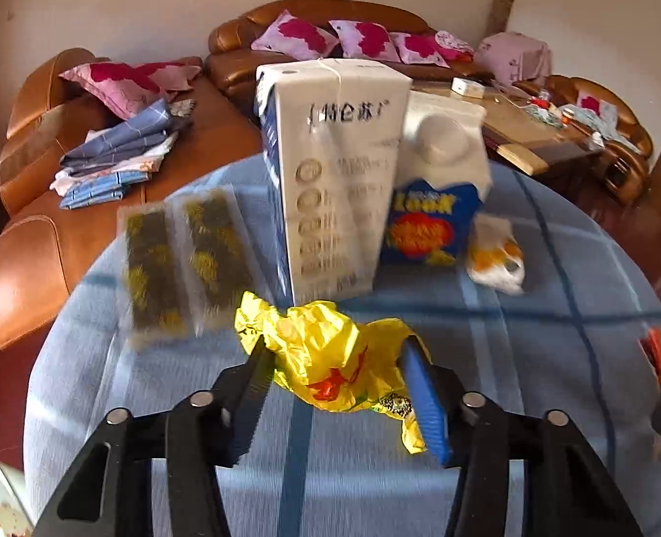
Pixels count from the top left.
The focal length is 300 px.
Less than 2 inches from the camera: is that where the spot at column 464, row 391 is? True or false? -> False.
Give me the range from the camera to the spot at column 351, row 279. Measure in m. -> 0.173
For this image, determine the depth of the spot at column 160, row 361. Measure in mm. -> 142
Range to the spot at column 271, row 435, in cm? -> 12.9
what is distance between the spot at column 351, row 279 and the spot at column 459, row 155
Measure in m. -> 0.095
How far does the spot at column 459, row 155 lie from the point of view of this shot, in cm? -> 14.8
